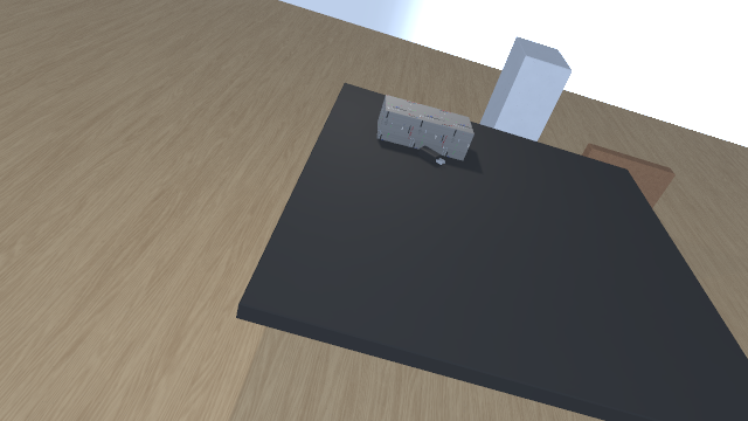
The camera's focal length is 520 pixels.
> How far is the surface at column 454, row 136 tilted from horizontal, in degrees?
89°
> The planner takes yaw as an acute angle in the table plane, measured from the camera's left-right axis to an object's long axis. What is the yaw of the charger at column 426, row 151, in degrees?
38°
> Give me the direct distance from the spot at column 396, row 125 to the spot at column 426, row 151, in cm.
8.8 cm
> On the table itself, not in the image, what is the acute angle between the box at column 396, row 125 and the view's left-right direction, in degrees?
1°
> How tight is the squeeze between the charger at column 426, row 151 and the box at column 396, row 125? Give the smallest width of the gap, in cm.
1.0 cm
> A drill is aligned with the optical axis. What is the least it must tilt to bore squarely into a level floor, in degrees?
57°
